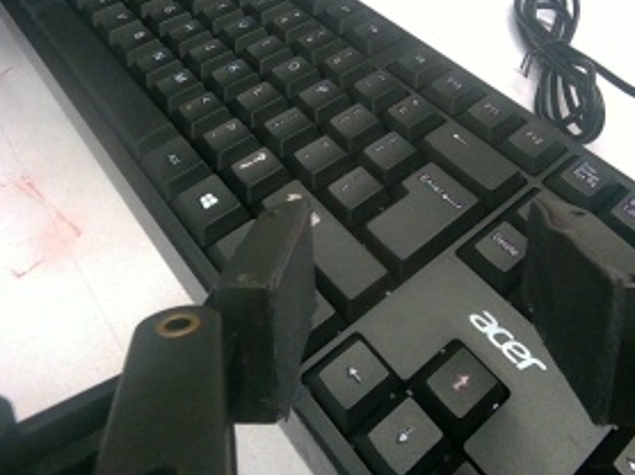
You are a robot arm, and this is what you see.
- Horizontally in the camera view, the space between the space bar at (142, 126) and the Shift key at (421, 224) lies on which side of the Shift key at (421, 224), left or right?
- left
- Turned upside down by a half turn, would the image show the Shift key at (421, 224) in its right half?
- no
